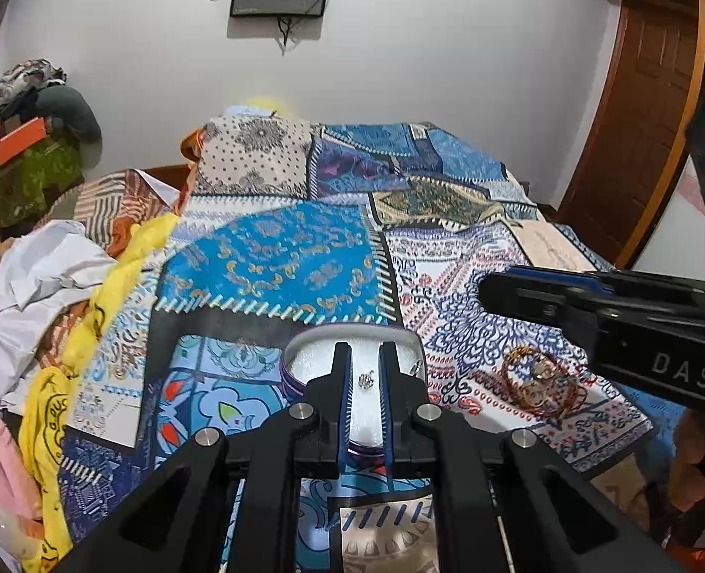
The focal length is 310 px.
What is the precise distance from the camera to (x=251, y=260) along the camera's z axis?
0.28m

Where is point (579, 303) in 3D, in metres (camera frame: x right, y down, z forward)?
(0.069, 0.006, 0.075)

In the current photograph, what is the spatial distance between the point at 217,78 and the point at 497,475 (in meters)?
1.52

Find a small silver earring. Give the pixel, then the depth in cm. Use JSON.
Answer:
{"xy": [365, 381], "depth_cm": 19.5}

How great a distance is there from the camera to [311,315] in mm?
260

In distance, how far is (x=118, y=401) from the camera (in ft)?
0.63

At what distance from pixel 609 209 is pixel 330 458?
2124mm

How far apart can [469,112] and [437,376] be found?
5.390ft

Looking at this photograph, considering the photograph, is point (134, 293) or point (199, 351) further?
point (134, 293)

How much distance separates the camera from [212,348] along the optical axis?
0.21 meters

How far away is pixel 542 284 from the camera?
107 mm

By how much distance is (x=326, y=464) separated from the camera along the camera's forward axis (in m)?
0.07

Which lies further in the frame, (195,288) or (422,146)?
(422,146)

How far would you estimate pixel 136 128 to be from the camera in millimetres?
1058

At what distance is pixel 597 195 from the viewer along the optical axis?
1471mm

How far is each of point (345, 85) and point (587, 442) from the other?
4.922 feet

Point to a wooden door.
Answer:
[636,129]

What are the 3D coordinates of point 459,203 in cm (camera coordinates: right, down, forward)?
(18.6, -14.4, 50.0)

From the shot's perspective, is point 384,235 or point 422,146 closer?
point 384,235

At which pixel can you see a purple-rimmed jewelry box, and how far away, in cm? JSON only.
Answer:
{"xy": [405, 340], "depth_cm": 21.9}
